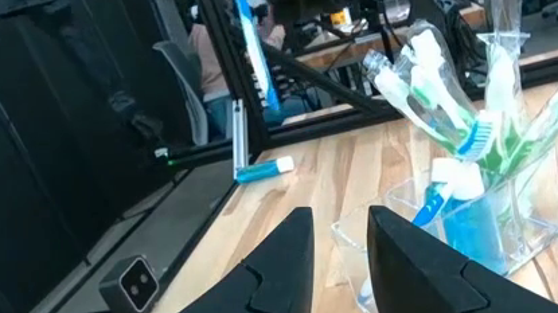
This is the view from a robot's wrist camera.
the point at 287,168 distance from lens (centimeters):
69
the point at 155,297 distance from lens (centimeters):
47
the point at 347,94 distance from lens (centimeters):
76
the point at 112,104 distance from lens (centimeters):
84
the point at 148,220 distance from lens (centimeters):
307
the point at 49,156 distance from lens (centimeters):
276
